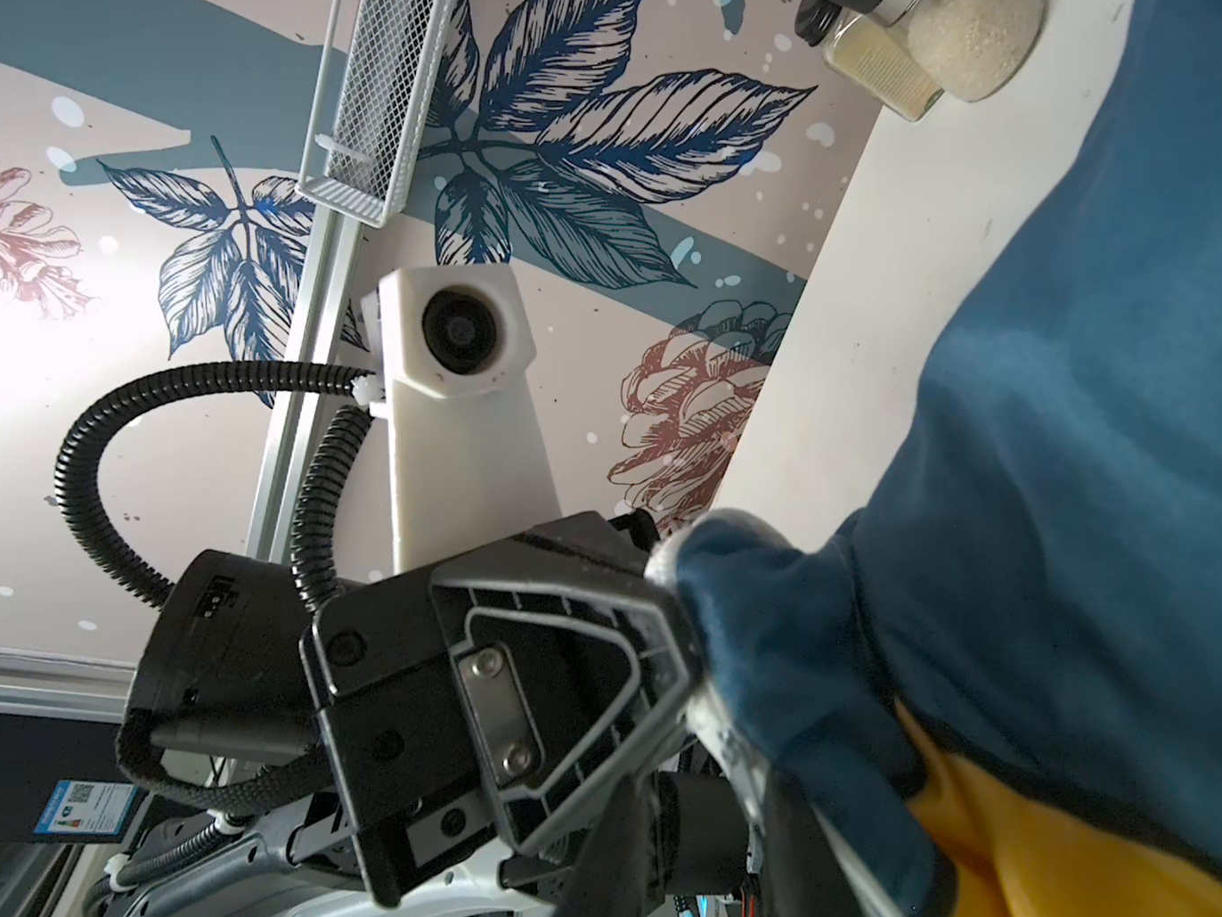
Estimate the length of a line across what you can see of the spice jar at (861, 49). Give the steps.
True size: about 11.0 cm
Opposite edges: (799, 7), (936, 101)
Size in the image = sqrt((936 - 799)^2 + (101 - 7)^2) = 166 px
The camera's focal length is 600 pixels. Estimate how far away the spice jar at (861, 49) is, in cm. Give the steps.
Distance from the camera = focal length * true size / size in the image = 600 * 11.0 / 166 = 39.8 cm
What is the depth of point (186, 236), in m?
0.468
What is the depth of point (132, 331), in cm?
48.5
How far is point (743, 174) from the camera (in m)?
0.554
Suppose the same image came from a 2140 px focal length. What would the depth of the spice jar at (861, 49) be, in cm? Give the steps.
Distance from the camera = focal length * true size / size in the image = 2140 * 11.0 / 166 = 141.8 cm
